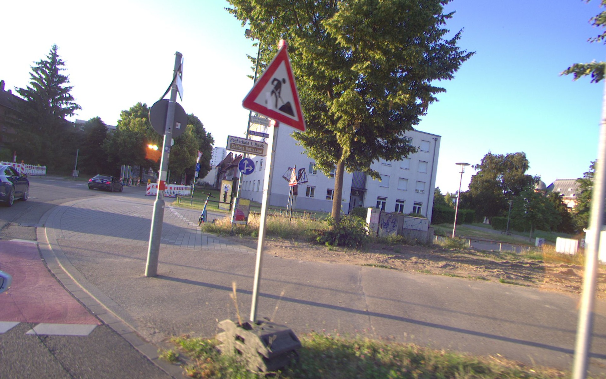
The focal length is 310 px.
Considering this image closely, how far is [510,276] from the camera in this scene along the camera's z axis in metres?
8.62

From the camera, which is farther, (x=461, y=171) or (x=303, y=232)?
(x=461, y=171)

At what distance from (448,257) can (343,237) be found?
412 centimetres

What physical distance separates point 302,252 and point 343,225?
278 centimetres

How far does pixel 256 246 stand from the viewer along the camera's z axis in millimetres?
9276

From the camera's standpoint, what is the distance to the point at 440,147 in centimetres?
4354

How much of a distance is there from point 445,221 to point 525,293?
40074mm

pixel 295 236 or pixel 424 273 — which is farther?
pixel 295 236

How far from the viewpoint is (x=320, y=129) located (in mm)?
11441

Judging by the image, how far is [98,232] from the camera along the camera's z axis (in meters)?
8.24

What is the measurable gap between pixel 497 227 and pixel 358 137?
45.6 m

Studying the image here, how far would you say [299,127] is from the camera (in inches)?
126

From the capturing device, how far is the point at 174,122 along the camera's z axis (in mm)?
5117

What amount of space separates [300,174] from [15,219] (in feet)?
87.1

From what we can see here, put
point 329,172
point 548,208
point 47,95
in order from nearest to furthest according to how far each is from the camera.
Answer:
point 329,172 < point 548,208 < point 47,95

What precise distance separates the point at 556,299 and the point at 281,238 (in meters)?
7.38

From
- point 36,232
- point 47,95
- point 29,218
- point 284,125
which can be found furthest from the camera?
point 47,95

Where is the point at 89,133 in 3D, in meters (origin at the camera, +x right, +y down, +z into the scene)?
(-46.67, -13.47, 67.71)

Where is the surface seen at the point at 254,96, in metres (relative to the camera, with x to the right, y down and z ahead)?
(-0.43, -0.84, 2.69)

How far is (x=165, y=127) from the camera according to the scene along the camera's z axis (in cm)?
505

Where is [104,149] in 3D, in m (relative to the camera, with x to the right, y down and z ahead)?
(-38.29, -8.99, 59.69)

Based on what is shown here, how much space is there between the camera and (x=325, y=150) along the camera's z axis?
11508 mm

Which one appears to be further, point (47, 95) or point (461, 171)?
point (47, 95)
